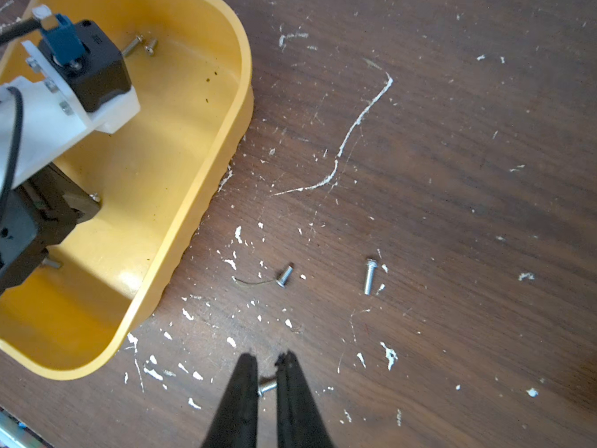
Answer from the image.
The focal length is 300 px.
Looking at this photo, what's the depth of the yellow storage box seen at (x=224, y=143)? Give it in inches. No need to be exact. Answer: roughly 7 in
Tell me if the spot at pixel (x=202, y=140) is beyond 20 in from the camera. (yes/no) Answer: no
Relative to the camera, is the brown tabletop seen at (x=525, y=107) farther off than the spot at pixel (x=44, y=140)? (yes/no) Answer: yes
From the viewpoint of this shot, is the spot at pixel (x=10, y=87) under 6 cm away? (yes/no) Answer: no
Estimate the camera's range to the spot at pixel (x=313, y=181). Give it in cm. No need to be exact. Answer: roughly 23 cm
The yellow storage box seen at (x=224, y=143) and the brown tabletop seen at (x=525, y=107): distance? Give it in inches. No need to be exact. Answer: roughly 8 in
